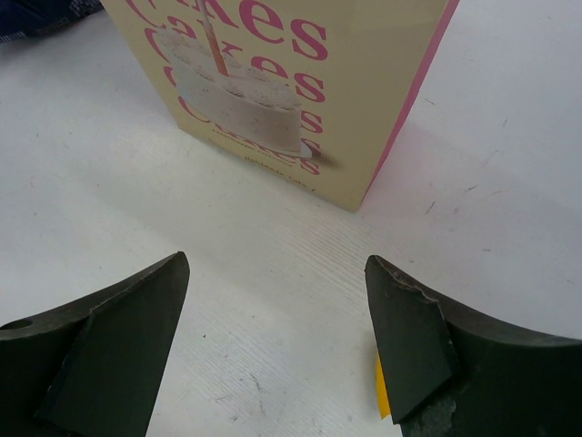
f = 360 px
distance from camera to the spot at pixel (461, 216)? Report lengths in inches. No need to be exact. 13 in
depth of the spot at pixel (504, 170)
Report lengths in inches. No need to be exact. 14 in
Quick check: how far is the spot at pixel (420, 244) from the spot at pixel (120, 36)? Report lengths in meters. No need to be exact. 0.40 m
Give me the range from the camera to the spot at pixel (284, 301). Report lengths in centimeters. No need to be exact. 33 cm
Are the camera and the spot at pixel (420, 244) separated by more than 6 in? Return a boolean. true
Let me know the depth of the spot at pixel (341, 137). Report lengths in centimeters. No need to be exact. 22 cm
